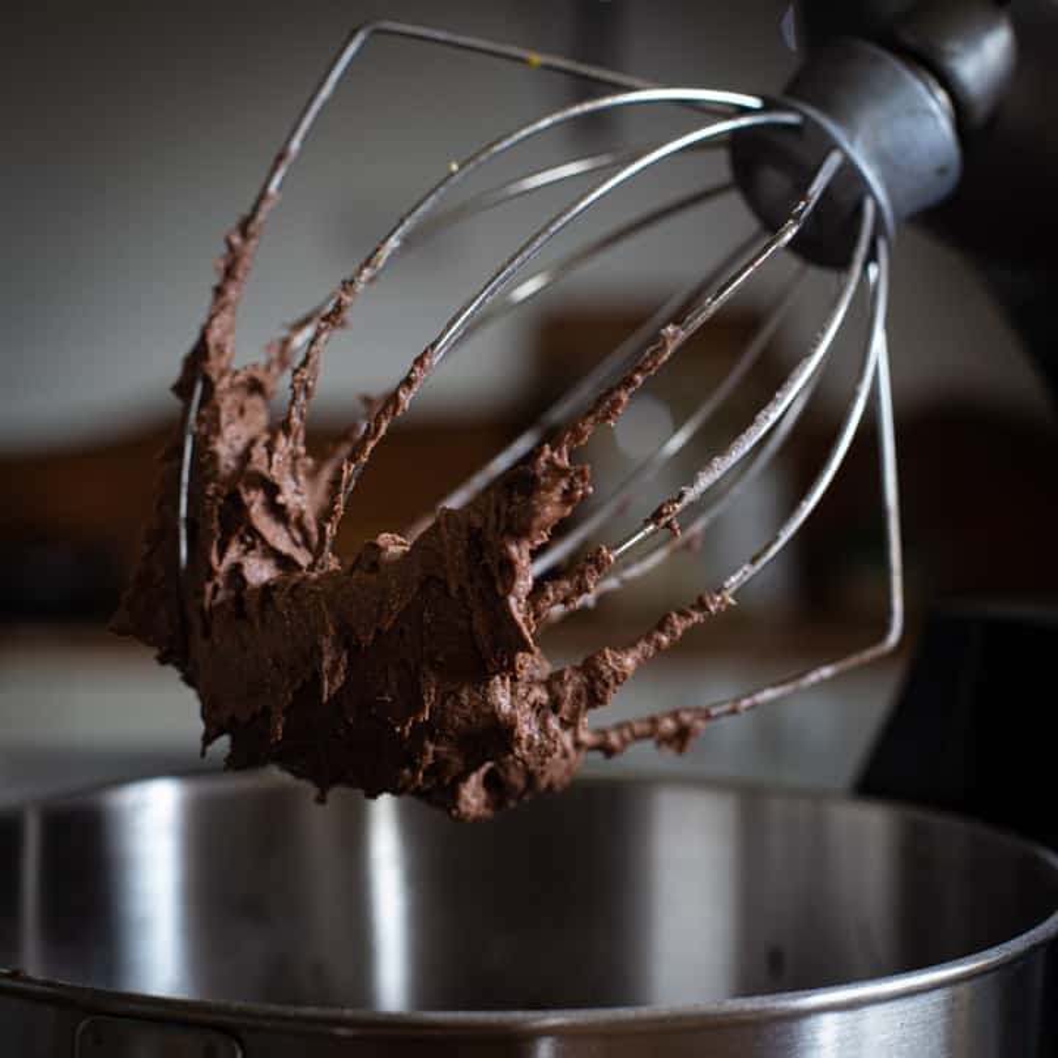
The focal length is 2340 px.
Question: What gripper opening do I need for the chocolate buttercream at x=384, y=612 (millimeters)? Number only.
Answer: 100

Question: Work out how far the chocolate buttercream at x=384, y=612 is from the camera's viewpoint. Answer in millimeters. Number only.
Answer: 371

